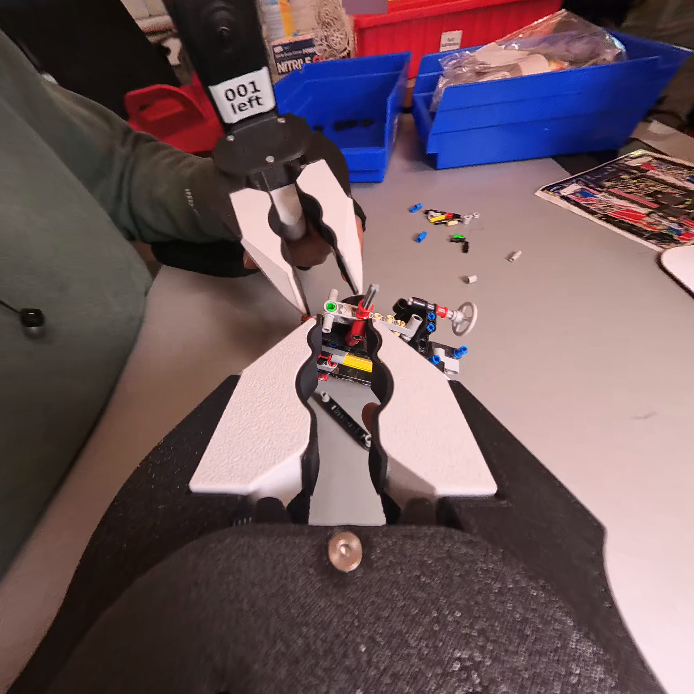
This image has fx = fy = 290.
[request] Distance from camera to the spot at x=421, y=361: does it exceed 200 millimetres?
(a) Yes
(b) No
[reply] (b) No
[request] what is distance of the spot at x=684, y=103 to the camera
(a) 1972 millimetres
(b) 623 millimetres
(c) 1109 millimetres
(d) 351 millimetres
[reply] (a) 1972 millimetres
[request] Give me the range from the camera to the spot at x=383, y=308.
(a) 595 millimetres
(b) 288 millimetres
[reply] (b) 288 millimetres
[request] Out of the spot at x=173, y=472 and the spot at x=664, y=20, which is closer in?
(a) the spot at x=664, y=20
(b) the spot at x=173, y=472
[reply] (b) the spot at x=173, y=472
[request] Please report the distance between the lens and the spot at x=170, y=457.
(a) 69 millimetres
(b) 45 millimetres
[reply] (a) 69 millimetres
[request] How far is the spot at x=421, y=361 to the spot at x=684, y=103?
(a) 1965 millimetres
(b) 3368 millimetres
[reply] (b) 3368 millimetres
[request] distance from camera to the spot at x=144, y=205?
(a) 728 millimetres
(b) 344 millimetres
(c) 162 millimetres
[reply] (b) 344 millimetres
